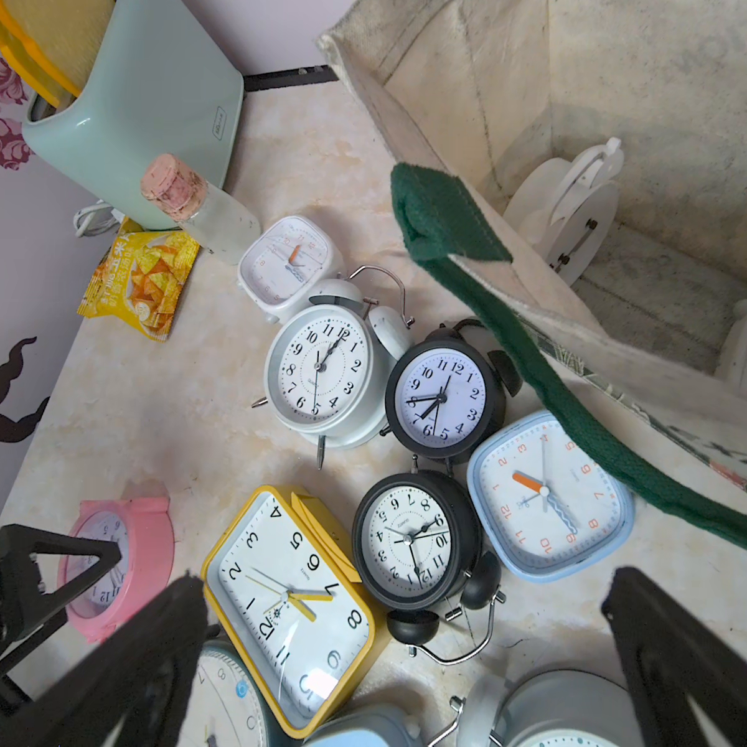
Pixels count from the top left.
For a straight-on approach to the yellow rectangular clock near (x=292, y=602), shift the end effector 90 mm left and 210 mm down.
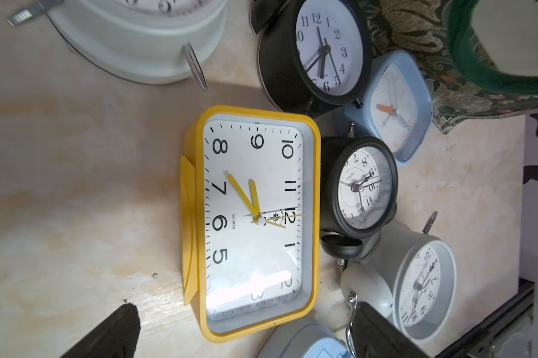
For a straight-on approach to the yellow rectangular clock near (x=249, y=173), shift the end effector 5 mm right and 29 mm up.
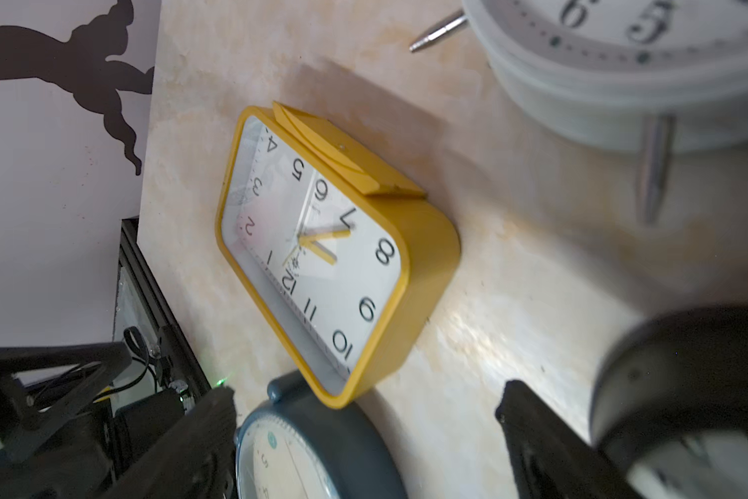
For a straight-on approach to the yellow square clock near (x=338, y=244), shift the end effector 16 mm left and 1 mm up.
